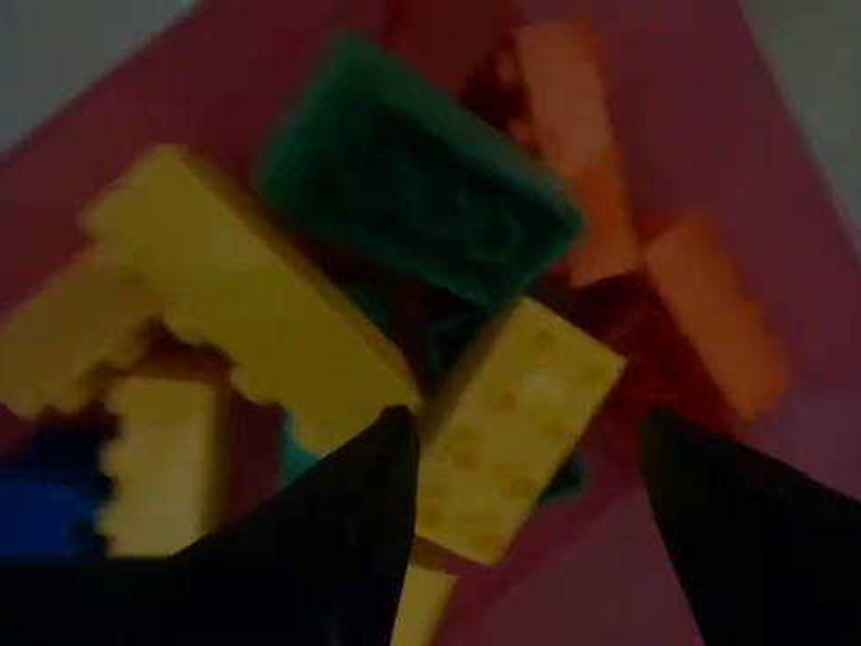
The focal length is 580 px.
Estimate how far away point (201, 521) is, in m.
0.132
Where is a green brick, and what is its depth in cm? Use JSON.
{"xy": [415, 171], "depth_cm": 10.8}
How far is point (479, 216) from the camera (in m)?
0.115
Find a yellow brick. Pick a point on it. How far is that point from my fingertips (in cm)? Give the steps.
Where the fingertips would meet: pixel (534, 429), depth ~ 11.0 cm
Yellow brick: pixel (510, 431), depth ~ 14.2 cm
Forward = object depth - fingertip depth = 14.2 - 11.0 = 3.2 cm
Right of the fingertips ~ -0.3 cm
Down from the fingertips ~ 0.6 cm
Straight-line distance = sqrt(forward**2 + right**2 + down**2) = sqrt(3.2**2 + (-0.3)**2 + 0.6**2) = 3.3 cm
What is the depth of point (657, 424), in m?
0.097
